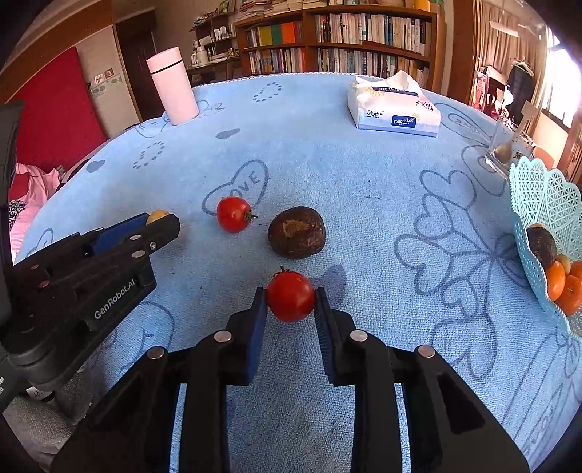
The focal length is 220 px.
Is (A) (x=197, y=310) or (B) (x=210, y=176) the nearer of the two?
(A) (x=197, y=310)

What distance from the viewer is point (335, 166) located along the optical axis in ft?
0.70

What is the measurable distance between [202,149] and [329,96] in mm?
238

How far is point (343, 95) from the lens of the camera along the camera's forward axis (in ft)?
1.08

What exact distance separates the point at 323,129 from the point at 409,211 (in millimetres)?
160

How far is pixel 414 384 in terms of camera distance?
0.183 ft

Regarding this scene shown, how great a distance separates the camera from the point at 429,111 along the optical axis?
222 millimetres

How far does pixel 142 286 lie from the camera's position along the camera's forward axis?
85mm

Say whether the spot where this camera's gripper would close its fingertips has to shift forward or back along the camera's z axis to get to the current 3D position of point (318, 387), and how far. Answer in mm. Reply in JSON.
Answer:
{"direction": "back", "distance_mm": 24}

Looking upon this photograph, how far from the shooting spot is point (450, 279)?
0.13 m

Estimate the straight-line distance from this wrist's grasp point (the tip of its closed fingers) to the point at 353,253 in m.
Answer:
0.06

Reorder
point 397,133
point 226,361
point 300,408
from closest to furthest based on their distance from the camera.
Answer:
point 226,361
point 300,408
point 397,133

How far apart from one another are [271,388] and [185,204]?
7.13 inches

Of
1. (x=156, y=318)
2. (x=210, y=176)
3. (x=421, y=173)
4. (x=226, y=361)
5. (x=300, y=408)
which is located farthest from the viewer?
(x=210, y=176)

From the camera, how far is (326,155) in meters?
0.23

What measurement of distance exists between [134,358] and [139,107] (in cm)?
383.6

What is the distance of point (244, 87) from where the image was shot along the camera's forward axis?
0.39 m

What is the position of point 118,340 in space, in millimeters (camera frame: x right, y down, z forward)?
(-132, 79, 124)

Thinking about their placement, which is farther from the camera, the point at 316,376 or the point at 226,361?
the point at 316,376

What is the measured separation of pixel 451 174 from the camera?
19.5 cm

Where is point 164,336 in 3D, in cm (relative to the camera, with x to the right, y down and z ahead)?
(-8.6, 6.8, 12.8)

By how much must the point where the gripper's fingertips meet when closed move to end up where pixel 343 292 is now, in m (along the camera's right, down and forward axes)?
(0.035, -0.001, 0.011)

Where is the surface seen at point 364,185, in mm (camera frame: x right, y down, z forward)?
(71, -49, 195)

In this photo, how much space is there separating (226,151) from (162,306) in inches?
7.56

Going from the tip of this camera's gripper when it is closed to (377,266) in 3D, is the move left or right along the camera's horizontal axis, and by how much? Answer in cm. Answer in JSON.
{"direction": "right", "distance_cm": 6.2}

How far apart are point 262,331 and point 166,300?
0.09 m
